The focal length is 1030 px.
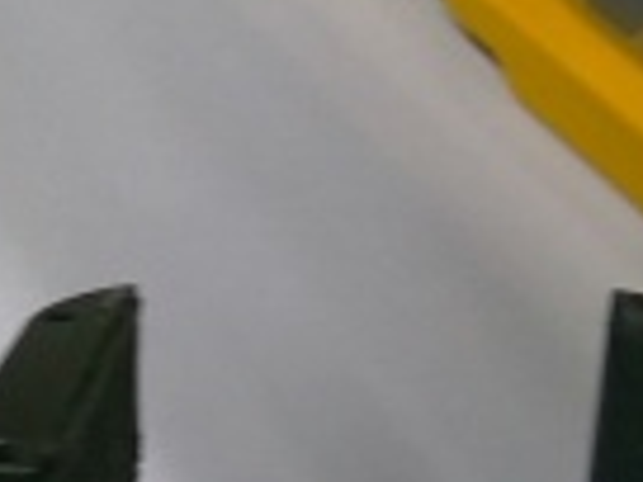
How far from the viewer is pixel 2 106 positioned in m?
0.262

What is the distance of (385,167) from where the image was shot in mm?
251

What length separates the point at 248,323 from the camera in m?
0.230

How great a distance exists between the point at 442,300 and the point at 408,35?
0.078 metres

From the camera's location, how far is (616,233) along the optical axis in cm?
24.2

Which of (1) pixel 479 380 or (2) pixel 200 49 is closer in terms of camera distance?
(1) pixel 479 380

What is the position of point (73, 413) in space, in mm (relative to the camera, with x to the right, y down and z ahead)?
(-19, 13, 77)

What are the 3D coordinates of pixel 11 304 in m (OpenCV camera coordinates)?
(-0.071, 0.015, 0.233)

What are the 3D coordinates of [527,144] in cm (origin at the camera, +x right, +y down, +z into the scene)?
(5.0, -2.3, 25.4)

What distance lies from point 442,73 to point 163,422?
11.4 centimetres

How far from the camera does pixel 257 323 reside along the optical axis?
0.230m

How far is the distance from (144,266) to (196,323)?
20mm

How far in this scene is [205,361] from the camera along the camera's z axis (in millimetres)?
226

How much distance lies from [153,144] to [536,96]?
3.71 inches

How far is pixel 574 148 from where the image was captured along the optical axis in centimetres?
25.3

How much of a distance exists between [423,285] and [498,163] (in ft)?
0.127

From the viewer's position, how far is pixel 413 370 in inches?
8.83

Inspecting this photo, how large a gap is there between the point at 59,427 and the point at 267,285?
0.525ft

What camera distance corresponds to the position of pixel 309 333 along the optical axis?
0.751 feet
